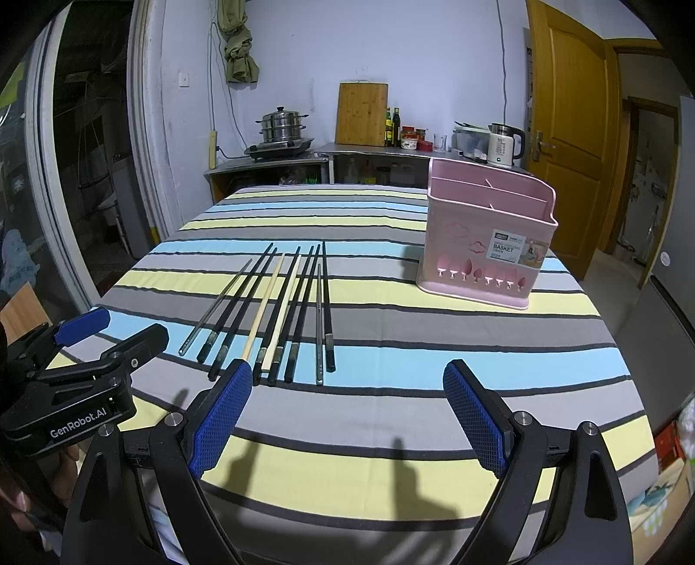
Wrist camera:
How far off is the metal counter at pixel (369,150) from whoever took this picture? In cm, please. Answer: 129.4 cm
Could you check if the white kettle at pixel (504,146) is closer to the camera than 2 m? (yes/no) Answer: yes
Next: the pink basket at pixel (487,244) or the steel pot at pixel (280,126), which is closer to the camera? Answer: the pink basket
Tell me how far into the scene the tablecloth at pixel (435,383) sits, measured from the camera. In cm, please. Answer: 20.3 cm
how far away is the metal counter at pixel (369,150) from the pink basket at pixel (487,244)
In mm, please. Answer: 1262 mm
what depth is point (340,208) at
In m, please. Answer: 0.538 m
